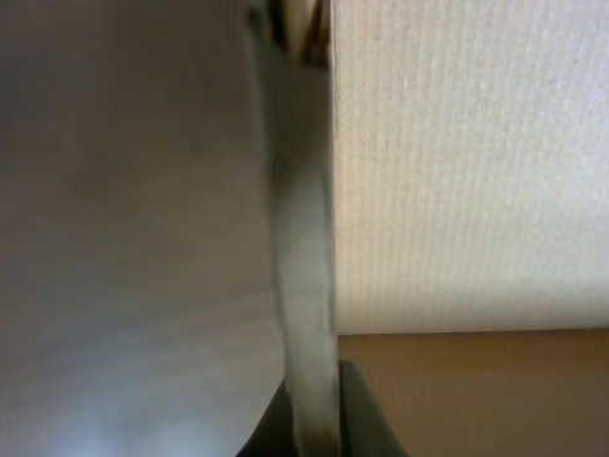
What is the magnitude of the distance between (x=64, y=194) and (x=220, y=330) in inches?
6.66

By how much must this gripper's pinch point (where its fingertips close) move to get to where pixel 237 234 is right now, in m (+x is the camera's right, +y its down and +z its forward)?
(-0.057, -0.030, 0.234)

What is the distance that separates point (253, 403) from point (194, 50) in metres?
0.29

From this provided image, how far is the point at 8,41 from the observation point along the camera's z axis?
0.33 metres

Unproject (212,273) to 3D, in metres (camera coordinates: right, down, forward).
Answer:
(-0.074, 0.037, 0.339)

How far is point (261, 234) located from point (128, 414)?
21.2 centimetres

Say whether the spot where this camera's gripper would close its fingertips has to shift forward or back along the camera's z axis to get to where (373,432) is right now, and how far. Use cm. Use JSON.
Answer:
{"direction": "back", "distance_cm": 3.3}

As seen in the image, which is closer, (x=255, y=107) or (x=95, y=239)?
(x=255, y=107)

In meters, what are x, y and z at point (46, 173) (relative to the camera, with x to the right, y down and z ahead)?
(-0.209, -0.045, 0.344)

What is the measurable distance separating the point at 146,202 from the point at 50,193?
84mm

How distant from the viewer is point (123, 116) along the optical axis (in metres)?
0.33

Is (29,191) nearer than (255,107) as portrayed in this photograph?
No

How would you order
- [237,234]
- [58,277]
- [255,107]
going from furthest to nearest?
[58,277]
[237,234]
[255,107]

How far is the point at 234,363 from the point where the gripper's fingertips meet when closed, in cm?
27.7

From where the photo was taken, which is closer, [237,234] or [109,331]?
[237,234]

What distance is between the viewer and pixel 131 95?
32.1cm

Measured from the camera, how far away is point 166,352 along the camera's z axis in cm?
36.0

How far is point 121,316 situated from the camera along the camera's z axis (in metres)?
0.36

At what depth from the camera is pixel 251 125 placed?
0.31m

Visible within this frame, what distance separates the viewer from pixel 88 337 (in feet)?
1.21

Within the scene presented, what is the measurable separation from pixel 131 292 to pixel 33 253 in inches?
3.59

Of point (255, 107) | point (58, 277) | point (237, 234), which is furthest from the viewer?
point (58, 277)

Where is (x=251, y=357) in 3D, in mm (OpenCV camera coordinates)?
(-43, 108, 348)

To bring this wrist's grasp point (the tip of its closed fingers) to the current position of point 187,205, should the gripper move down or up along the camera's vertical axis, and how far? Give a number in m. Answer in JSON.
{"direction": "up", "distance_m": 0.053}

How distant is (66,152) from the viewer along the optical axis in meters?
0.34

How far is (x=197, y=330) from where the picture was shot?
35.1cm

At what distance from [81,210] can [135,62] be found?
12.6cm
